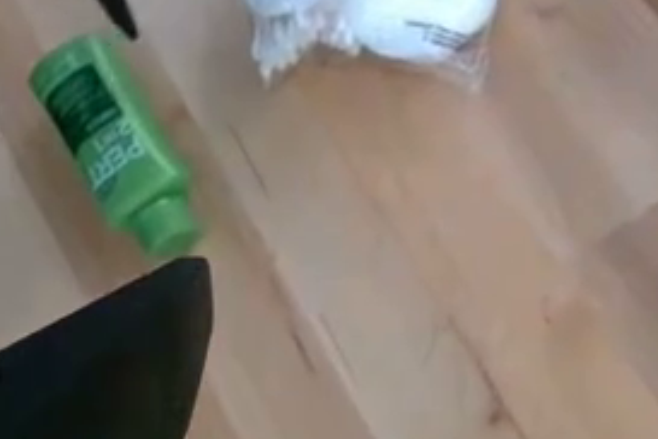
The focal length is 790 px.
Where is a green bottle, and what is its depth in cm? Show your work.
Location: (78, 80)
Edge pixels: (84, 171), (159, 128)
Size in pixels = sqrt((159 - 84)^2 + (171 - 128)^2) = 86 px
Real size: about 3.3 cm
Distance = focal length * real size / size in pixels = 790 * 3.3 / 86 = 30.3 cm
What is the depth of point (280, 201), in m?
0.31
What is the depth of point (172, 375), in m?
0.09
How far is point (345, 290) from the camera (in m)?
0.30
